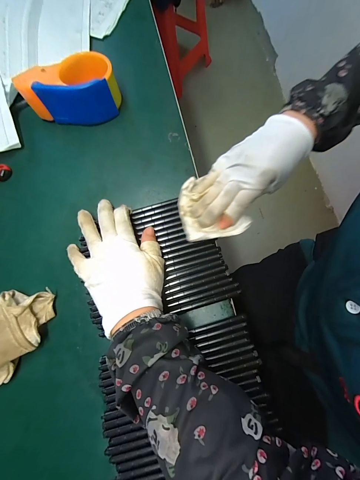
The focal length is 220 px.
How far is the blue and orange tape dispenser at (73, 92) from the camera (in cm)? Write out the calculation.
Opposite edges: (14, 87), (119, 88)
True size: about 15.4 cm
Apparent size = sqrt((119 - 14)^2 + (88 - 87)^2) = 105 px
Distance from the camera = focal length * true size / apparent size = 220 * 15.4 / 105 = 32.3 cm
